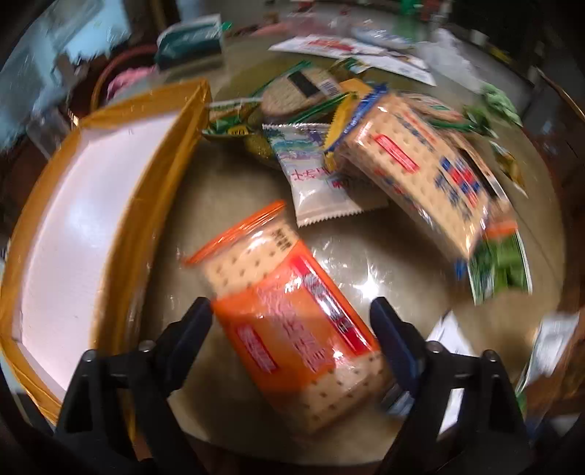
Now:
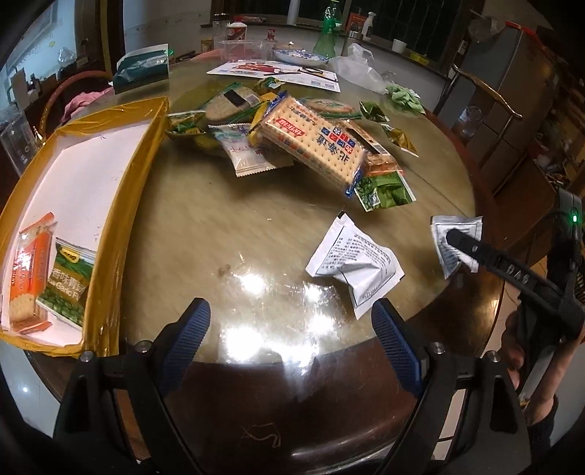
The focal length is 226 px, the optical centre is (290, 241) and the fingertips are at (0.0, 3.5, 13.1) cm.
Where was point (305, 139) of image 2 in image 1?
[418, 177]
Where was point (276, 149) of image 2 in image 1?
[368, 182]
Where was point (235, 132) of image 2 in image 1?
[303, 138]
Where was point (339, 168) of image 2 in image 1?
[458, 235]
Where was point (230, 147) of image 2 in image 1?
[293, 169]
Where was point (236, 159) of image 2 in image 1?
[300, 195]
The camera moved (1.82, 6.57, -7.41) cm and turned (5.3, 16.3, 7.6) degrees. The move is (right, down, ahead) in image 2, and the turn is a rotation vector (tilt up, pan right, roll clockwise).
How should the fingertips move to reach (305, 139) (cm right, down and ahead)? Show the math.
Same point in image 1: (418, 177)
Lens distortion: large, but it mostly cancels out here
Without the rotation = (418, 177) rotated by (-5.3, -16.3, -7.6) degrees = (335, 194)
Parallax in y = 194 − 139 = 55 px
Pixels from centre = 194 − 241 = -47 px
Depth = (focal length × move down − pixels from centre × move ahead) / parallax = (226 × 6.57 − (-47) × (-7.41)) / 55 = (1484.82 − 348.27) / 55 = 1136.55 / 55 = 20.7 cm
Right of the camera ≈ 1.5 cm
Down from the camera ≈ -10.2 cm
From the fingertips = (right, down, depth) − fingertips = (1.5, -10.2, 20.7) − (0.0, 3.5, 13.1) = (1.5, -13.7, 7.6) cm
Is that point where the fingertips would close? no
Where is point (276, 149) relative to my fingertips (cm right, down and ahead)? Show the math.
Same point in image 1: (368, 182)
Lens distortion: small
Without the rotation = (368, 182) rotated by (-5.3, -16.3, -7.6) degrees = (294, 201)
Parallax in y = 201 − 149 = 52 px
Pixels from centre = 201 − 241 = -40 px
Depth = (focal length × move down − pixels from centre × move ahead) / parallax = (226 × 6.57 − (-40) × (-7.41)) / 52 = (1484.82 − 296.4) / 52 = 1188.42 / 52 = 22.9 cm
Right of the camera ≈ -1.4 cm
Down from the camera ≈ -10.0 cm
From the fingertips = (right, down, depth) − fingertips = (-1.4, -10.0, 22.9) − (0.0, 3.5, 13.1) = (-1.4, -13.5, 9.8) cm
Is that point where the fingertips would close? no
